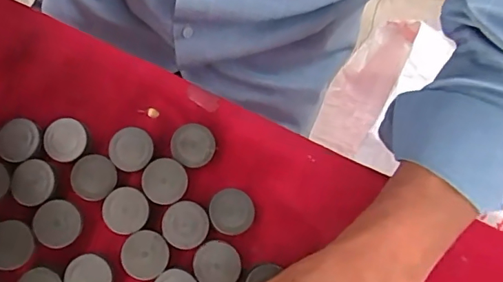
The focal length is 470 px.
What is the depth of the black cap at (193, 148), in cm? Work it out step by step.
Edges: (170, 145), (216, 145)
Actual span ≈ 3.5 cm
Span in the image = 216 - 170 = 46 px
Depth = focal length * actual span / span in the image = 470 * 3.5 / 46 = 35.8 cm
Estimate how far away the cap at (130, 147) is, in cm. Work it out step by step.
Edges: (108, 149), (153, 149)
Actual span ≈ 3.5 cm
Span in the image = 153 - 108 = 45 px
Depth = focal length * actual span / span in the image = 470 * 3.5 / 45 = 36.6 cm
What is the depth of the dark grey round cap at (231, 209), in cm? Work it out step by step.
Edges: (231, 187), (231, 235)
Actual span ≈ 3.6 cm
Span in the image = 235 - 187 = 48 px
Depth = focal length * actual span / span in the image = 470 * 3.6 / 48 = 35.2 cm
